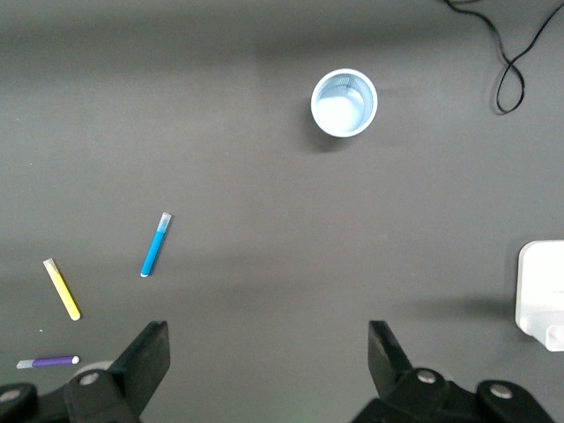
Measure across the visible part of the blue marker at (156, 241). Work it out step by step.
Actual size ≈ 13.4 cm
Opposite edges: (143, 277), (168, 213)
Size in pixels = √((168 - 143)² + (277 - 213)²) = 69 px
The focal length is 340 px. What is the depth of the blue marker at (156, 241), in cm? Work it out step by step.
Depth = focal length × actual size / size in pixels = 340 × 13.4 / 69 = 66.0 cm
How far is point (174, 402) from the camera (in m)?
0.707
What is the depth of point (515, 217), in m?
0.573
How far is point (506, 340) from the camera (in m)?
0.617
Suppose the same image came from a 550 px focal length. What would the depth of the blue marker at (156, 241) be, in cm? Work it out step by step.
Depth = focal length × actual size / size in pixels = 550 × 13.4 / 69 = 106.8 cm
